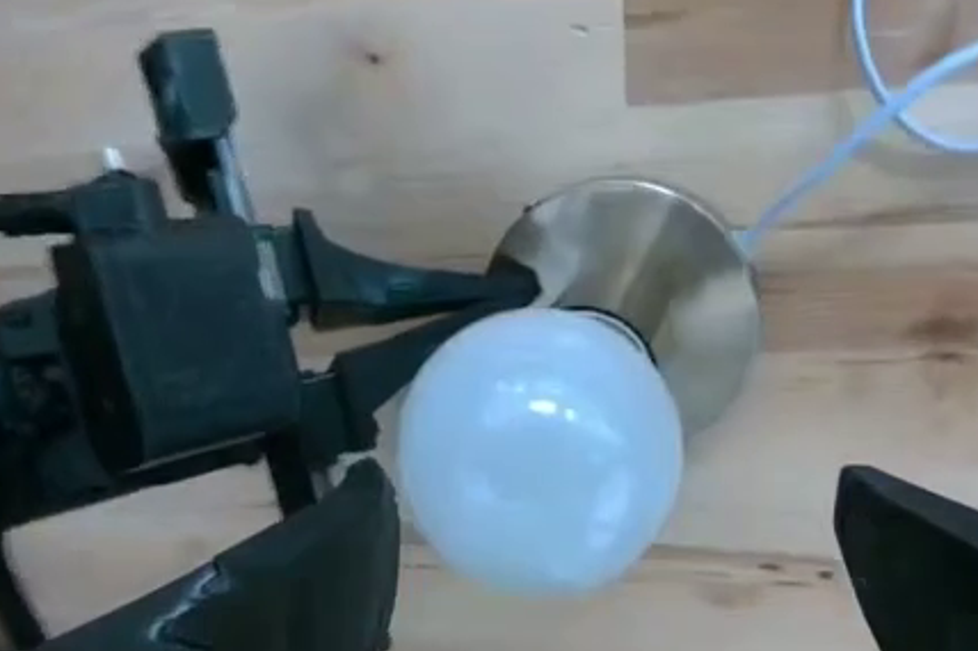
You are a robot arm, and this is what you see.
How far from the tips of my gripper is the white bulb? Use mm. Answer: About 34 mm
